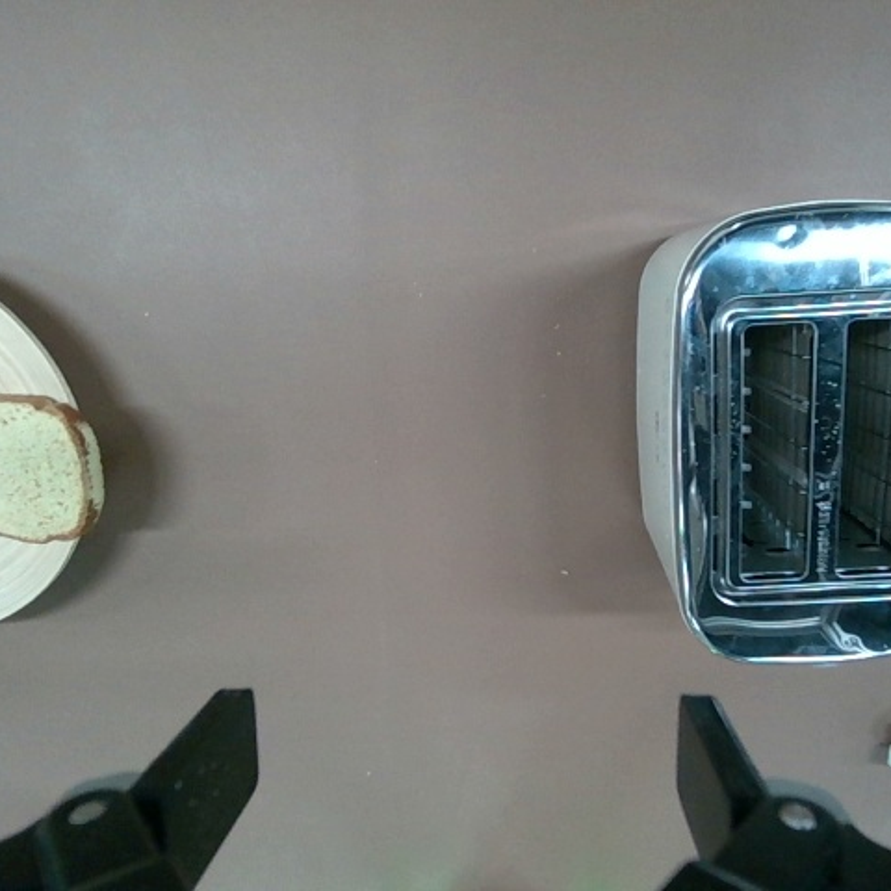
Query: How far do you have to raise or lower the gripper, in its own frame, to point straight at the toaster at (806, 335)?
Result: 9.4 cm up.
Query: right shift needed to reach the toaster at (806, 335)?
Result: Yep.
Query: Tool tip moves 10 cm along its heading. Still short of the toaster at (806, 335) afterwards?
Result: Yep.
